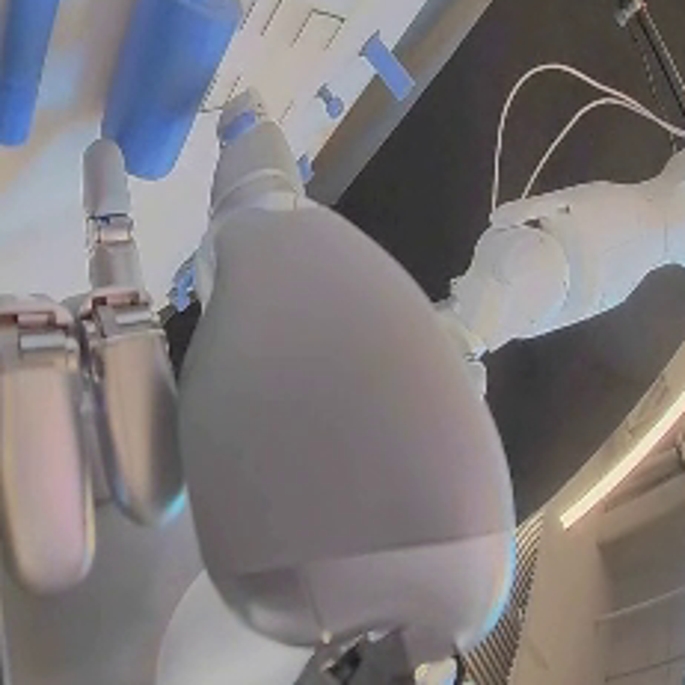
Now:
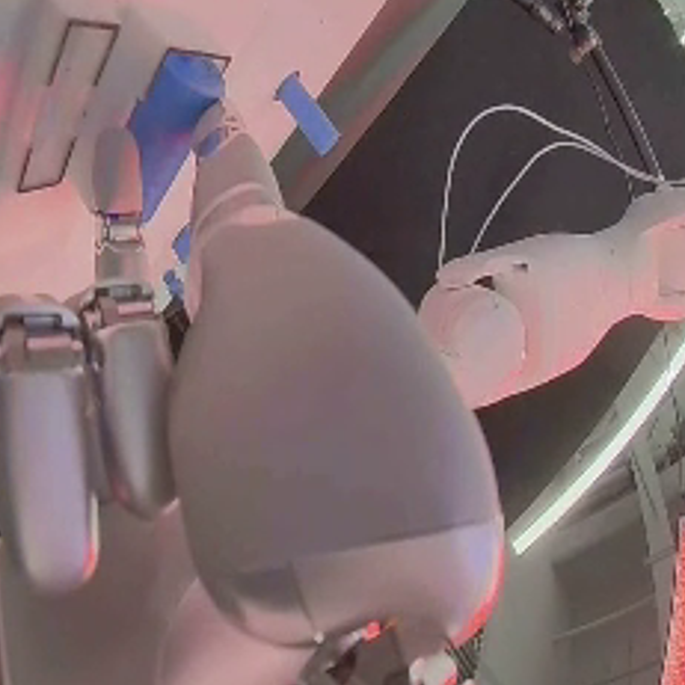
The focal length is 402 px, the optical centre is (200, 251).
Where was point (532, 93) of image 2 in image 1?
[577, 53]
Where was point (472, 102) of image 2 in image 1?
[523, 61]
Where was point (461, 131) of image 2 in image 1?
[511, 88]
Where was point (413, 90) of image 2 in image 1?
[468, 49]
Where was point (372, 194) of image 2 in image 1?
[429, 148]
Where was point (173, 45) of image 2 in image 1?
[313, 5]
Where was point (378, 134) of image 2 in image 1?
[434, 91]
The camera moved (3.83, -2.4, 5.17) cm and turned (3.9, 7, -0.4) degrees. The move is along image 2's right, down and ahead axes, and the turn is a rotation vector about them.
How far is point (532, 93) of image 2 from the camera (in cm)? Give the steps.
Same point in image 1: (577, 53)
Lens distortion: too large to triangulate
Depth ≈ 51.2 cm
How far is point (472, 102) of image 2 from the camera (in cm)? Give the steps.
Same point in image 1: (523, 61)
Lens distortion: too large to triangulate
Depth ≈ 57.4 cm
